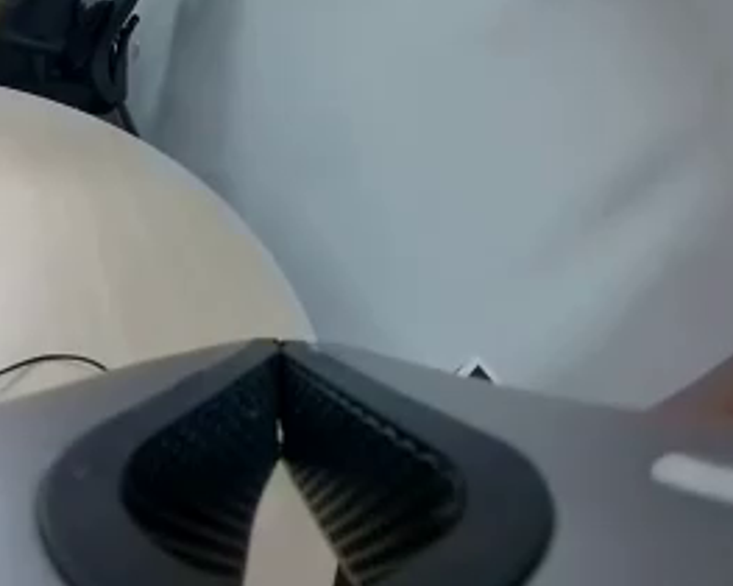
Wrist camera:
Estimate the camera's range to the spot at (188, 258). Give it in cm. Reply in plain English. In camera coordinates, the spot at (188, 258) has a depth of 53.7 centimeters.
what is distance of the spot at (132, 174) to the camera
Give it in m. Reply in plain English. Relative to the camera, the spot at (132, 174) sits at a depth of 0.576 meters.
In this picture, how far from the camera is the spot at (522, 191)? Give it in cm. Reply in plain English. The distance from the camera to the spot at (522, 191) is 66.9 centimeters.
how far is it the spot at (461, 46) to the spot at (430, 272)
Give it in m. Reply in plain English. The straight-line distance between the spot at (461, 46) and the spot at (430, 272) is 0.414 meters.
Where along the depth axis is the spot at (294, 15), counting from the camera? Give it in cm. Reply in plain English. From the lens, the spot at (294, 15) is about 88.4 centimeters away.
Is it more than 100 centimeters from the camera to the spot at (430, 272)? No
